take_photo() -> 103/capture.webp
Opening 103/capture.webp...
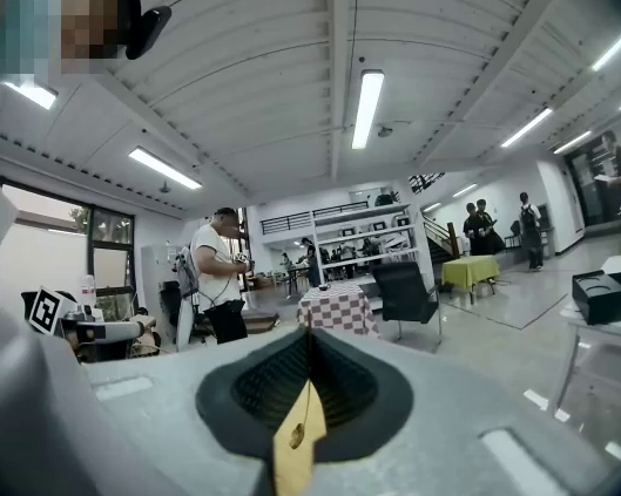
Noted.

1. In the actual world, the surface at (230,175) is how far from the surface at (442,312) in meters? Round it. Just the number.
4.5
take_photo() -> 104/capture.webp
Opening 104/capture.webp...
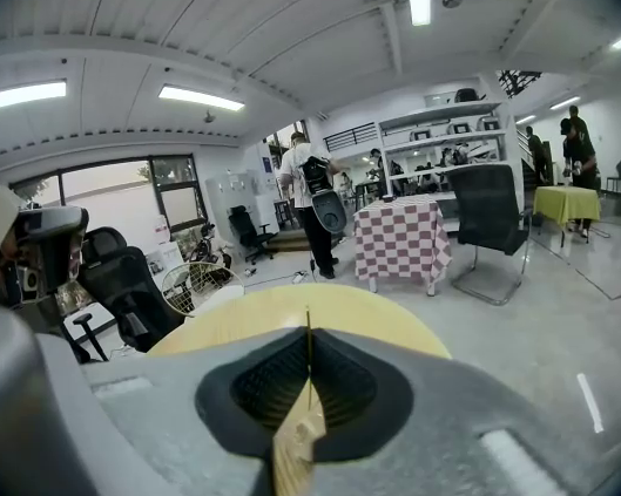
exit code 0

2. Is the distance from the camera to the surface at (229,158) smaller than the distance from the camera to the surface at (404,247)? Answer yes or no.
no
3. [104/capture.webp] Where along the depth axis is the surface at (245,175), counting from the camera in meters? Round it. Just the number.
4.0
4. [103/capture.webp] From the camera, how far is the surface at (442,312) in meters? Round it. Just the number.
2.4
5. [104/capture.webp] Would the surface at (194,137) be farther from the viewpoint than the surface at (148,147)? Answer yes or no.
yes
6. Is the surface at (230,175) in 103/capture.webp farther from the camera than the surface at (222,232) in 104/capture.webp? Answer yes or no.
no
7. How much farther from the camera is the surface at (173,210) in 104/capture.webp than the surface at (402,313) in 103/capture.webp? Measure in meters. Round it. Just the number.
1.7
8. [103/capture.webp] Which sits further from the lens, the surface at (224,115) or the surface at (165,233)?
surface at (165,233)
